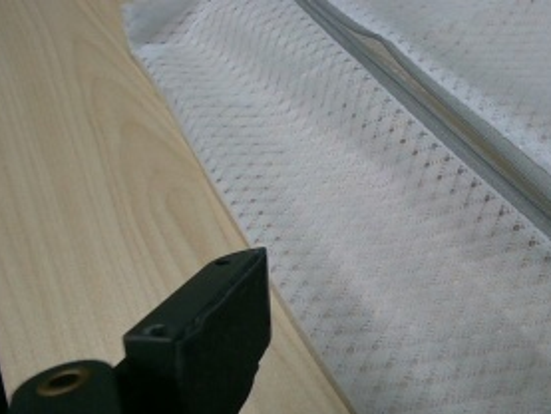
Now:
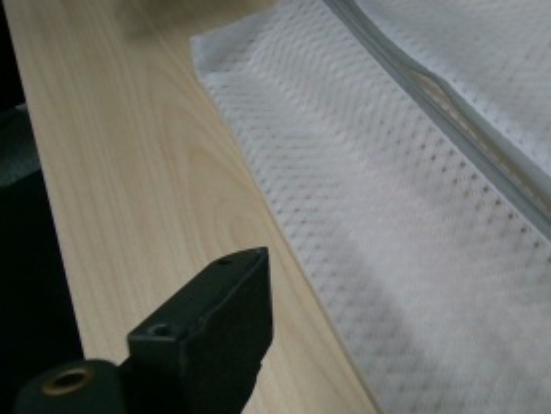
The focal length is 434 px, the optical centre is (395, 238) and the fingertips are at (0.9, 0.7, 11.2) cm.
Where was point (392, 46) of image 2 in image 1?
[336, 12]
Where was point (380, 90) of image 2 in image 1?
[324, 54]
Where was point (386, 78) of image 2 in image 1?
[330, 42]
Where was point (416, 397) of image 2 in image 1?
[380, 375]
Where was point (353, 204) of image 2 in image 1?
[298, 169]
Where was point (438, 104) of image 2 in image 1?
[386, 66]
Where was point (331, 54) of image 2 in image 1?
[273, 21]
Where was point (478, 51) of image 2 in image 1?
[424, 17]
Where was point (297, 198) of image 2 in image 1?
[238, 165]
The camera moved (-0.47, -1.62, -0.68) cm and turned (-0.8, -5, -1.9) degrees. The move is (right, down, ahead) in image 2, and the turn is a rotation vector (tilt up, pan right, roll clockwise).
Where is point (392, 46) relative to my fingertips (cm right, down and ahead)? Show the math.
Match in image 1: (336, 12)
Lens distortion: small
With the camera's turn undone = (336, 12) rotated by (0.8, 5, 1.9) degrees = (382, 5)
Parallax in y = 5 - 46 = -41 px
Pixels from centre = 5 - 238 = -233 px
Depth = (focal length * move down - pixels from centre * move ahead) / parallax = (434 * (-1.62) - (-233) * (-0.68)) / (-41) = (-703.08 - 158.44) / (-41) = -861.52 / (-41) = 21.0 cm
Right of the camera = (x - centre x) * depth / focal length = (392 - 395) * 21.0 / 434 = -0.1 cm
Down from the camera = (y - centre y) * depth / focal length = (46 - 238) * 21.0 / 434 = -9.3 cm
Offset = (right, down, depth) - fingertips = (-0.1, -9.3, 21.0) - (0.9, 0.7, 11.2) = (-1.0, -10.0, 9.8) cm
Between the fingers? no
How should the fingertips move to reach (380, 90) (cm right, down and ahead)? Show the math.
Match in image 1: (324, 54)
Lens distortion: small
With the camera's turn undone = (324, 54) rotated by (0.8, 5, 1.9) degrees = (368, 47)
Parallax in y = 47 - 90 = -43 px
Pixels from centre = 47 - 238 = -191 px
Depth = (focal length * move down - pixels from centre * move ahead) / parallax = (434 * (-1.62) - (-191) * (-0.68)) / (-43) = (-703.08 - 129.88) / (-43) = -832.96 / (-43) = 19.4 cm
Right of the camera = (x - centre x) * depth / focal length = (380 - 395) * 19.4 / 434 = -0.7 cm
Down from the camera = (y - centre y) * depth / focal length = (90 - 238) * 19.4 / 434 = -6.6 cm
Offset = (right, down, depth) - fingertips = (-0.7, -6.6, 19.4) - (0.9, 0.7, 11.2) = (-1.6, -7.3, 8.2) cm
Between the fingers? no
